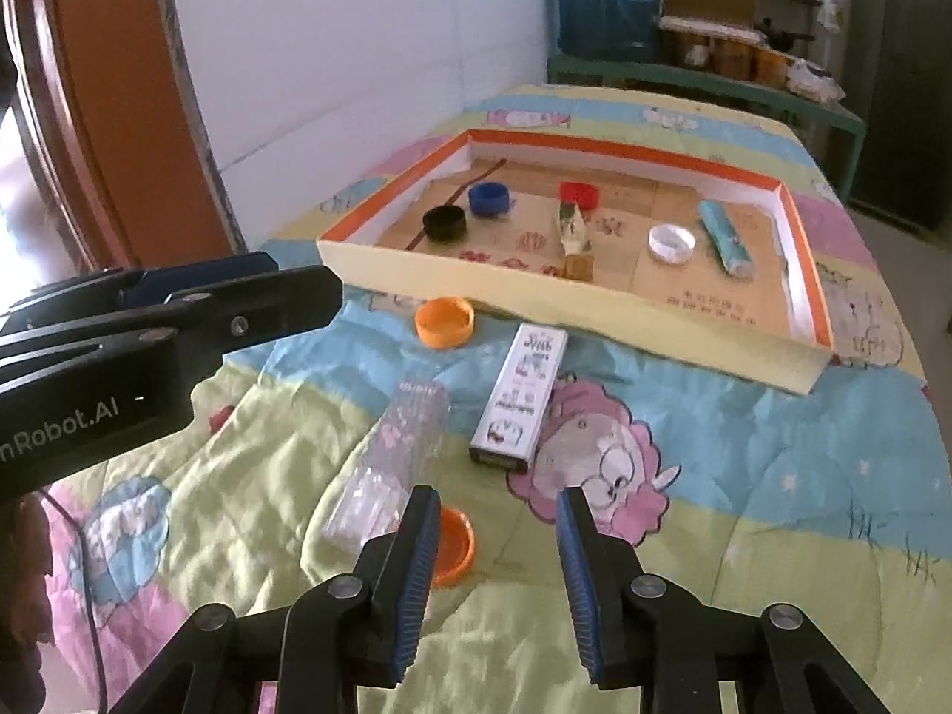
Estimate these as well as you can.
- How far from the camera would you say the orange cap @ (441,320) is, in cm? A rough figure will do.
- About 24 centimetres
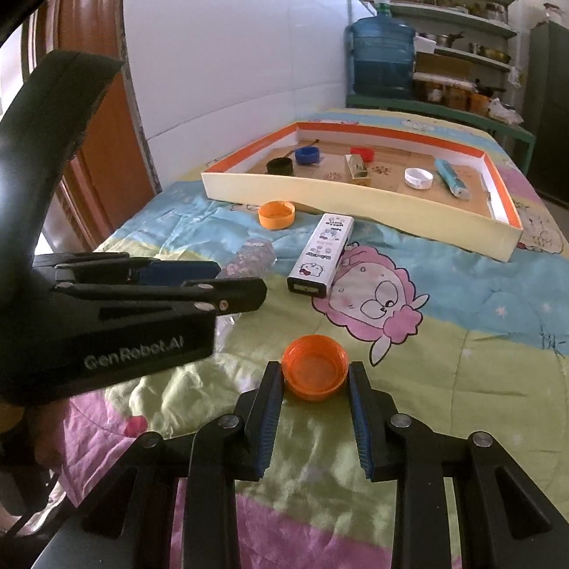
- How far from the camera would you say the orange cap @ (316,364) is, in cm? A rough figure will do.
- About 12 centimetres
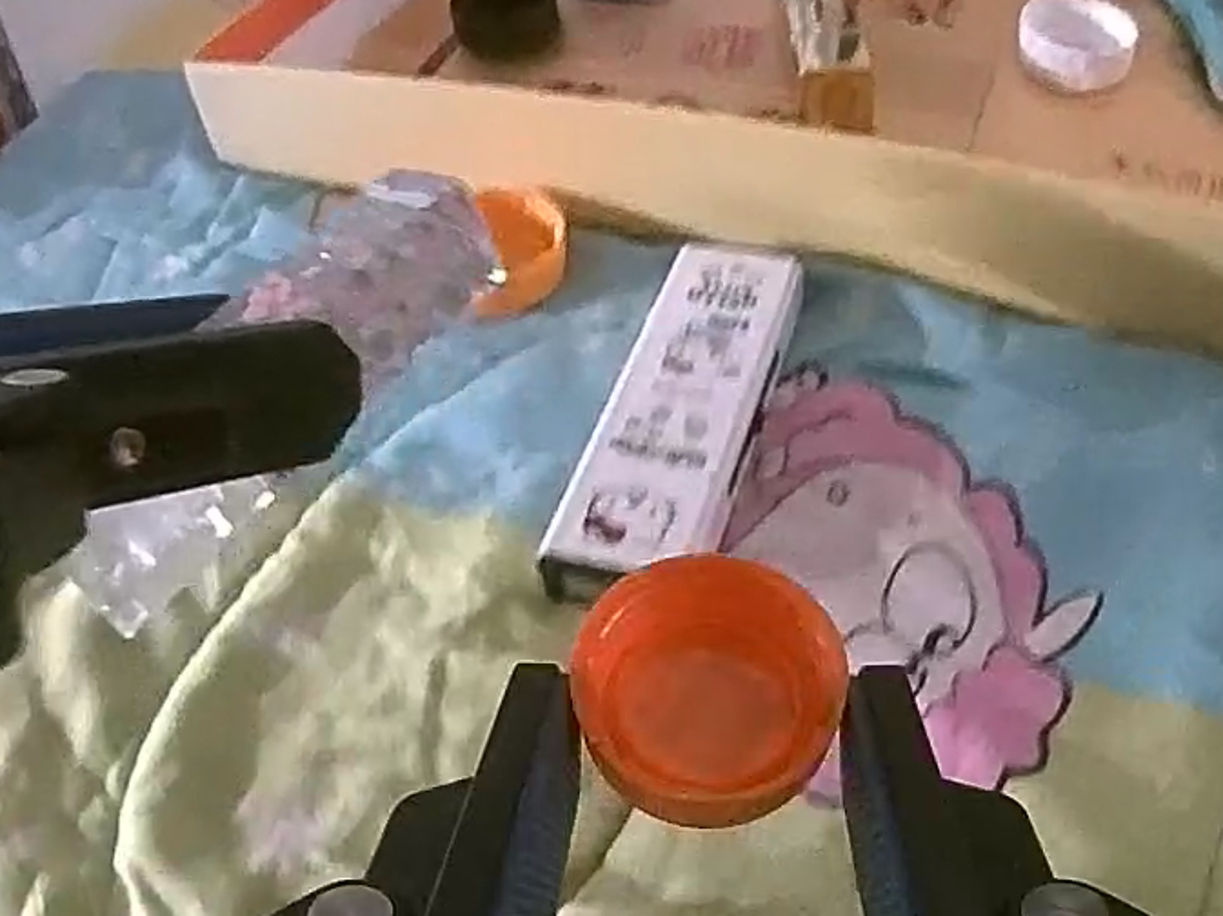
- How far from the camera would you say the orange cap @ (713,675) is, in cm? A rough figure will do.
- About 12 centimetres
